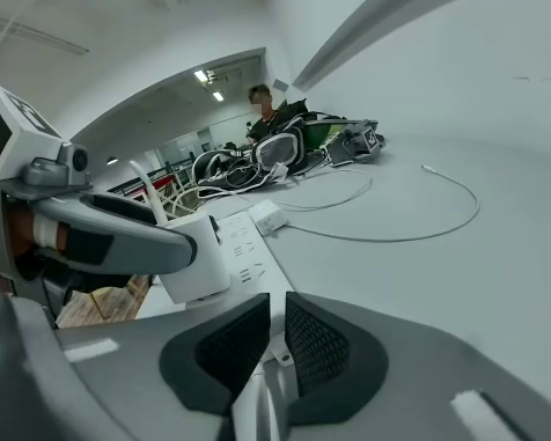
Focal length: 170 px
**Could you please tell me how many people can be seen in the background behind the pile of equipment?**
Just one

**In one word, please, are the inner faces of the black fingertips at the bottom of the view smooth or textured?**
Textured

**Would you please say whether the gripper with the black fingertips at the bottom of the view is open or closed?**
The gripper is nearly closed, with only a narrow gap between its fingertips.

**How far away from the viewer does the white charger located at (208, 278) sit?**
124 mm

